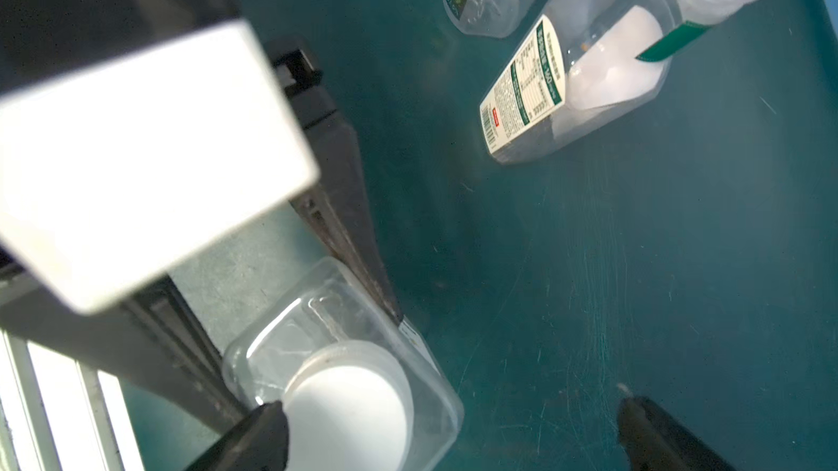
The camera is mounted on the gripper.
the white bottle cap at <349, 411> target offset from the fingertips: Left by 0.027 m, up by 0.002 m, forward by 0.002 m.
